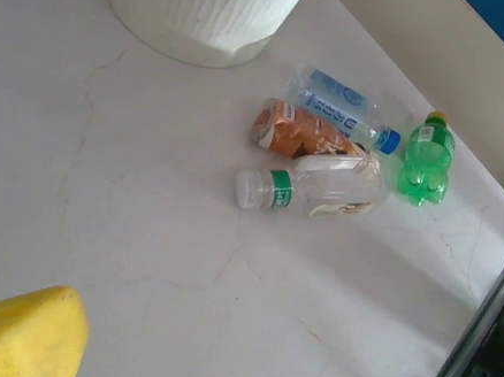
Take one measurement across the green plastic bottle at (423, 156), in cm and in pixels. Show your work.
Actual size: about 5.7 cm
Edges: (406, 152), (450, 164)
Apparent size = sqrt((450 - 406)^2 + (164 - 152)^2) = 46 px
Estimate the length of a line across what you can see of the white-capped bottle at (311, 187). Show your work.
Actual size: about 6.3 cm
Edges: (311, 155), (311, 215)
Apparent size = 215 - 155 = 60 px
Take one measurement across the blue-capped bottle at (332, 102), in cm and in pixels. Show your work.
Actual size: about 16.4 cm
Edges: (293, 79), (400, 143)
Apparent size = sqrt((400 - 293)^2 + (143 - 79)^2) = 125 px
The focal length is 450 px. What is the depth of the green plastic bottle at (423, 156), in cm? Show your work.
Distance from the camera = focal length * actual size / apparent size = 450 * 5.7 / 46 = 55.8 cm
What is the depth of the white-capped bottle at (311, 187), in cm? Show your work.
Distance from the camera = focal length * actual size / apparent size = 450 * 6.3 / 60 = 47.2 cm
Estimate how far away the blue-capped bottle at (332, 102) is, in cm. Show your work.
Distance from the camera = focal length * actual size / apparent size = 450 * 16.4 / 125 = 59.0 cm
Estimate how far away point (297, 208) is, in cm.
48.4
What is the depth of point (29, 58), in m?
0.45
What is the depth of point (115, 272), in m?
0.38
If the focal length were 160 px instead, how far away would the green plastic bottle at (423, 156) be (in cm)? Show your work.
Distance from the camera = focal length * actual size / apparent size = 160 * 5.7 / 46 = 19.8 cm
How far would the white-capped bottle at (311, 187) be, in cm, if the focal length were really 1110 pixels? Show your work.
Distance from the camera = focal length * actual size / apparent size = 1110 * 6.3 / 60 = 116.5 cm
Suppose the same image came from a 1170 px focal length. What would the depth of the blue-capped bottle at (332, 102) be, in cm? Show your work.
Distance from the camera = focal length * actual size / apparent size = 1170 * 16.4 / 125 = 153.5 cm
